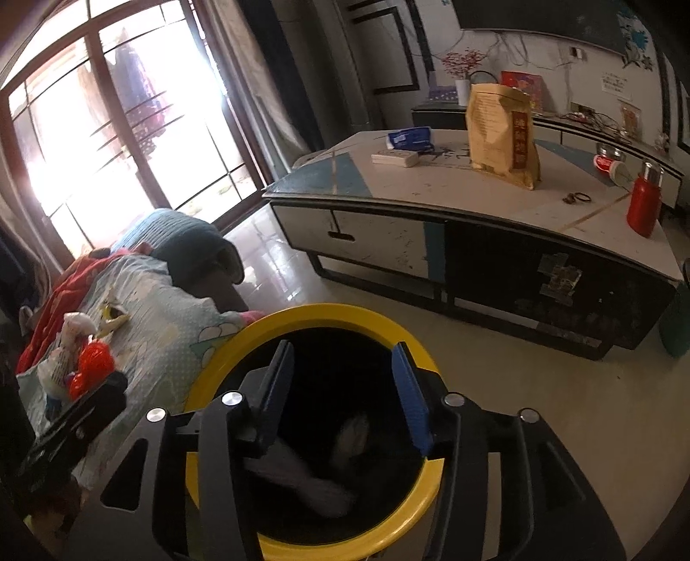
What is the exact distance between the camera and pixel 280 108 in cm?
153.6

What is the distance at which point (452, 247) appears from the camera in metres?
0.591

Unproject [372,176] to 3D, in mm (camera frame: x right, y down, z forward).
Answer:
(88, -318, 741)

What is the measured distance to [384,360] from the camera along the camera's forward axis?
0.888 feet

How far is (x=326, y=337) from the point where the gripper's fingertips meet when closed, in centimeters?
17.4

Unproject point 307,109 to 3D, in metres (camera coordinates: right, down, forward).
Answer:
(-0.283, -1.384, 1.766)

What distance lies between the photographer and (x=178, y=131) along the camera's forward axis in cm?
140.5

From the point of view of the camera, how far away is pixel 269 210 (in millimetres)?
1917

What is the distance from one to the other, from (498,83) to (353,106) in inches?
46.41

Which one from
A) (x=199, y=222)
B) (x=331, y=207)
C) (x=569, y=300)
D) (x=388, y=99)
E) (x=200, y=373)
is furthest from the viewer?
(x=388, y=99)

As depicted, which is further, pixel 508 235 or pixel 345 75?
pixel 345 75

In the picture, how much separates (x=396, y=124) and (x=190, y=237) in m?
2.011

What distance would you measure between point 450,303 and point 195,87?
7.072 ft

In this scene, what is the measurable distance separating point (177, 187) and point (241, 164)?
22.61 inches

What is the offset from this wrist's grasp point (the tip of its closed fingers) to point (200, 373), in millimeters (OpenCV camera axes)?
(-160, 63, 123)

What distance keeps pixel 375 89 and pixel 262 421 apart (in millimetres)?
2482

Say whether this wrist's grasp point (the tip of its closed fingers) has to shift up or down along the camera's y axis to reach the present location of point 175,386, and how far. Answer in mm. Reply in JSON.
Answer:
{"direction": "down", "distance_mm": 71}

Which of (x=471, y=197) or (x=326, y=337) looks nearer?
(x=326, y=337)

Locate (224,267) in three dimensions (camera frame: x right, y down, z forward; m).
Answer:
(-0.457, -0.062, 0.942)

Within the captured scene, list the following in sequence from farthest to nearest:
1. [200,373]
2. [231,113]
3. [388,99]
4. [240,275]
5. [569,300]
1. [388,99]
2. [231,113]
3. [240,275]
4. [569,300]
5. [200,373]

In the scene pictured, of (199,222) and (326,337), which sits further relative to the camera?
(199,222)

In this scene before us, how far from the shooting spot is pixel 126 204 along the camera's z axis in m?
1.295

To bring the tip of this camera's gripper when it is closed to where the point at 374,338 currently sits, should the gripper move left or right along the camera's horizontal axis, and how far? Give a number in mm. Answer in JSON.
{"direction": "right", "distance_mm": 30}

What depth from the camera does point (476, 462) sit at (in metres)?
0.048

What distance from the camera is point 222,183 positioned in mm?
1837

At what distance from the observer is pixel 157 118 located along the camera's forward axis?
1.237 meters

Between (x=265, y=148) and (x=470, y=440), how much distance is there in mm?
2153
